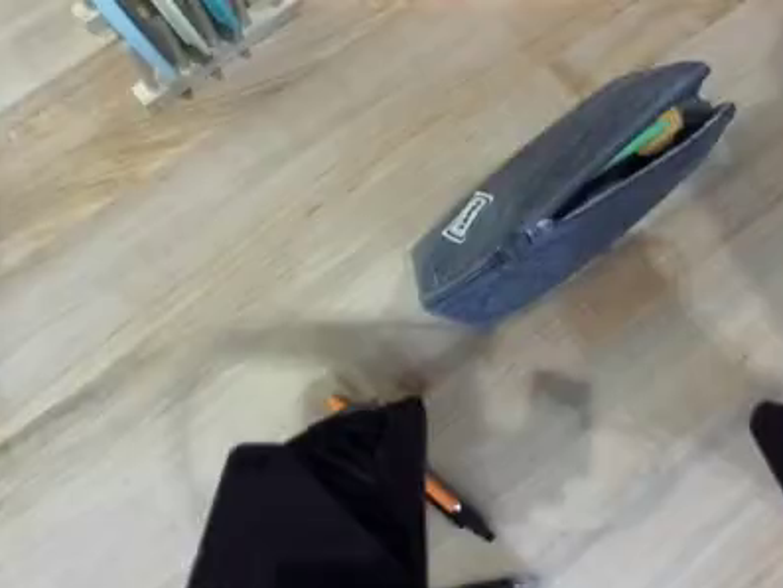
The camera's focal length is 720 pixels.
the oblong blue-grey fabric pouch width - 8.4 cm.
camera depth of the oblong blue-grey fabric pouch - 41.7 cm.
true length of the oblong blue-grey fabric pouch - 23.8 cm.
